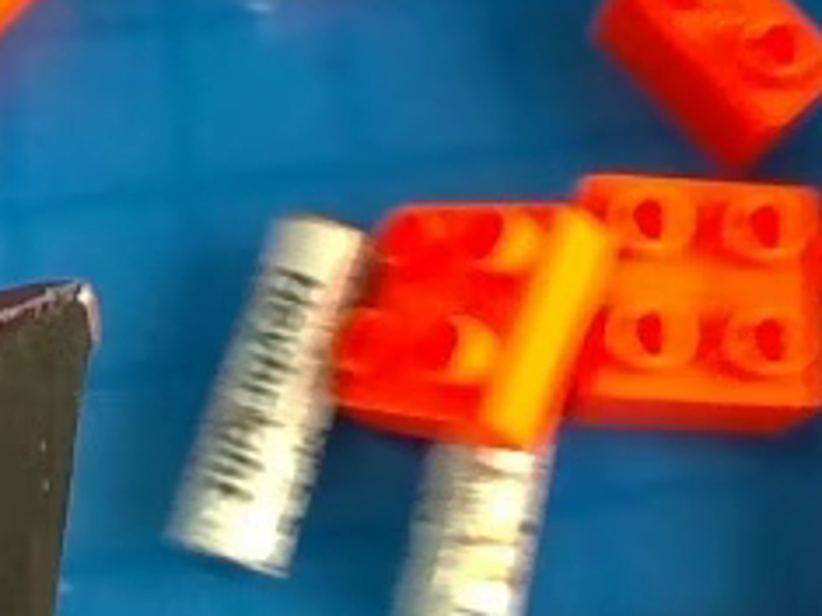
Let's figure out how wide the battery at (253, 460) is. 1.4 cm
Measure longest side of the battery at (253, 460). 4.4 cm
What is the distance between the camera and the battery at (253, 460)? 17.1 cm
